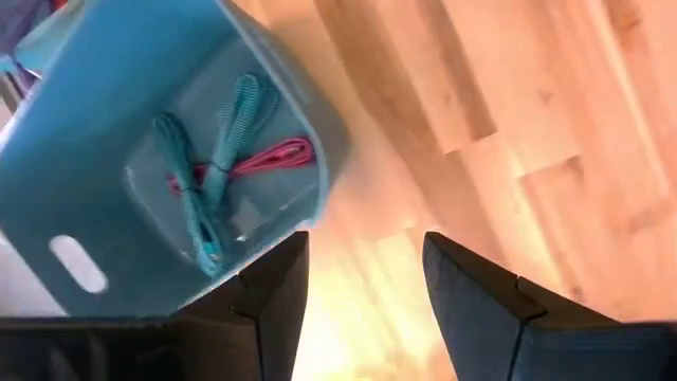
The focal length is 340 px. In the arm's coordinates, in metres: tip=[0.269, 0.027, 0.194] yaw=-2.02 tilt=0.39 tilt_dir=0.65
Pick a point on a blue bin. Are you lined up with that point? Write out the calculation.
Blue bin: pixel (153, 58)
Spot straight below the gripper: (432, 179)
Offset right in the picture ~ -0.211 m
Offset up in the picture ~ 0.097 m
Picture right, in the arm's axes = (cos(yaw), sin(yaw)) = (cos(-2.02), sin(-2.02)) = (-0.434, -0.901)
Picture up, in the arm's axes = (-sin(yaw), cos(yaw)) = (0.901, -0.434)
Move = offset right * picture right + offset up * picture up = -0.211 * (-0.434, -0.901) + 0.097 * (0.901, -0.434) = (0.179, 0.148) m
Target = tip + move = (0.269, 0.027) + (0.179, 0.148) = (0.448, 0.175) m
Distance to move = sqrt(0.179**2 + 0.148**2) = 0.232 m
Lined up (within 0.02 m)? 0.232 >= 0.02, so no
